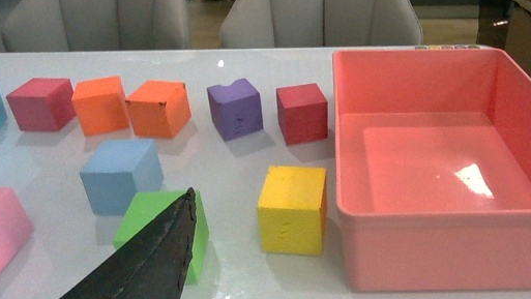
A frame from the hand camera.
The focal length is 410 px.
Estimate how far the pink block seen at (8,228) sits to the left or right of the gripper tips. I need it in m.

left 0.313

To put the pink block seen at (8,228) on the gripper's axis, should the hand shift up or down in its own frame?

down

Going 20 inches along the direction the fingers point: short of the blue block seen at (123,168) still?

no

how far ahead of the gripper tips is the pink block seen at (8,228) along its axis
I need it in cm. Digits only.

21.2

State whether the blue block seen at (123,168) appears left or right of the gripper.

left

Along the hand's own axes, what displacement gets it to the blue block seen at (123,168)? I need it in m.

left 0.212, down 0.203, forward 0.265

